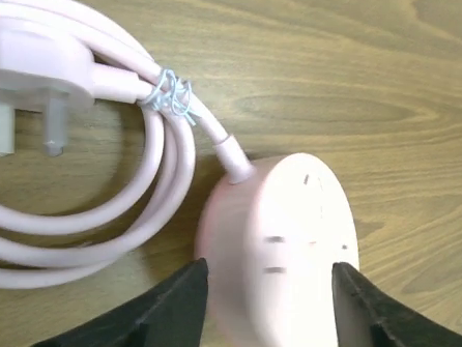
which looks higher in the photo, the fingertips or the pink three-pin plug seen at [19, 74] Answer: the pink three-pin plug seen at [19, 74]
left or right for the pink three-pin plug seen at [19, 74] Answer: left
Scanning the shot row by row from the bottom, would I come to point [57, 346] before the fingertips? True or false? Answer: true
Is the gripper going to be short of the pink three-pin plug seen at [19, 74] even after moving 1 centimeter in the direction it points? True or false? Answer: true
